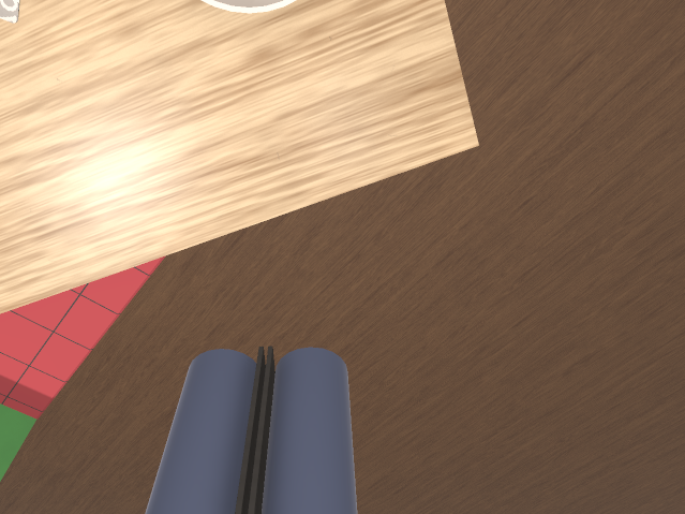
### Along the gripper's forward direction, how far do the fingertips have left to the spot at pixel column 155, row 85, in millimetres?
256 millimetres

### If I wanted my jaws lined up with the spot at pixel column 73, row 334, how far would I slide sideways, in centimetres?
20.8 centimetres to the left

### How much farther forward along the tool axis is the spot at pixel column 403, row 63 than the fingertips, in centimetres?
25.6 centimetres

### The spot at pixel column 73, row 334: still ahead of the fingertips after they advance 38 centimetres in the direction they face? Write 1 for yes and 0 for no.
0

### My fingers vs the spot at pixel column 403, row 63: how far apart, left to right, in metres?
0.064 metres to the right

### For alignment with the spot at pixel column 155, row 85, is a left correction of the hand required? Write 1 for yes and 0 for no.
1

